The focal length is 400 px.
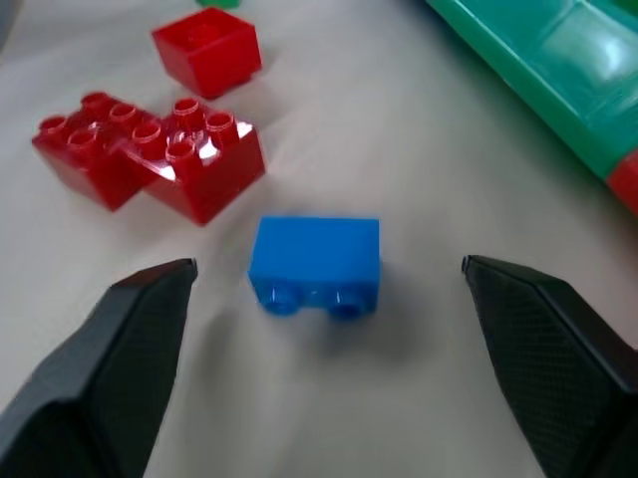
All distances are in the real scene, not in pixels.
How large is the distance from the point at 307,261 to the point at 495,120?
0.317 ft

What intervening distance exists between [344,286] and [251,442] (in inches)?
1.66

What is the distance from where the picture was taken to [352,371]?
9.8cm

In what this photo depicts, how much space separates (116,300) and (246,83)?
0.462 ft

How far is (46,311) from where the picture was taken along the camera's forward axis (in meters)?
0.119

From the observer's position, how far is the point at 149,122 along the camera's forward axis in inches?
4.96

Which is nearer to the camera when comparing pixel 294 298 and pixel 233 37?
pixel 294 298

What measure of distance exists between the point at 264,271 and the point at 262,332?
0.019m

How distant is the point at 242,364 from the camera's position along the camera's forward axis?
0.336ft

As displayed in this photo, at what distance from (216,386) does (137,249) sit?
5.8 cm

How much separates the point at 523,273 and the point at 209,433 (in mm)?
78

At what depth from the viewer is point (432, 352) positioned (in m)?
0.098

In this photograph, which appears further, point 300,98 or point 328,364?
point 300,98

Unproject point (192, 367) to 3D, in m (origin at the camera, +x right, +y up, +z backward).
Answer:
(-0.031, -0.034, -0.103)

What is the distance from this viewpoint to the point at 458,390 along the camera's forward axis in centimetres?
9.0

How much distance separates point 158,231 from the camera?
135 mm

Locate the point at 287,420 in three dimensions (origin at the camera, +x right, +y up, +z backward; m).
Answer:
(-0.006, -0.044, -0.093)

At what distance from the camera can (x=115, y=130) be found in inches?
5.20

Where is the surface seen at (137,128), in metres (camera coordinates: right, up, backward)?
(-0.055, 0.034, -0.124)

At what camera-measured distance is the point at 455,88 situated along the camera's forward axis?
0.161m

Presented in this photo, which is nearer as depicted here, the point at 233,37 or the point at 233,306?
the point at 233,306
